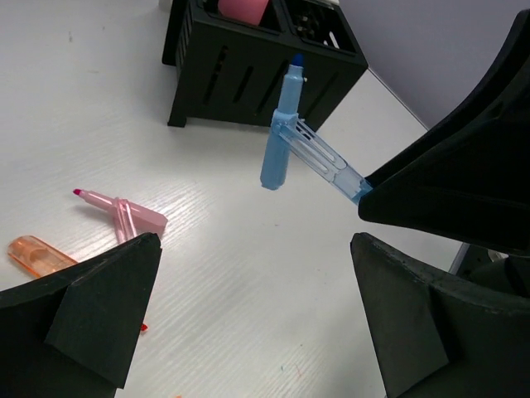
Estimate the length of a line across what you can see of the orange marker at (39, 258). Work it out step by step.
Actual size ≈ 2.5 cm
Edge pixels: (30, 275), (48, 244)
Apparent size = √((48 - 30)² + (275 - 244)²) = 36 px
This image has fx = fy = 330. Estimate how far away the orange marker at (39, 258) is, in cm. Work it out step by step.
Distance = focal length · actual size / apparent size = 330 · 2.5 / 36 = 22.9 cm
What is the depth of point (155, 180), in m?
0.320
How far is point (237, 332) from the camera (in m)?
0.283
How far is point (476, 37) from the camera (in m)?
0.548
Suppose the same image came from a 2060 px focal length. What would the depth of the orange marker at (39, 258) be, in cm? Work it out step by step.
Distance = focal length · actual size / apparent size = 2060 · 2.5 / 36 = 143.1 cm
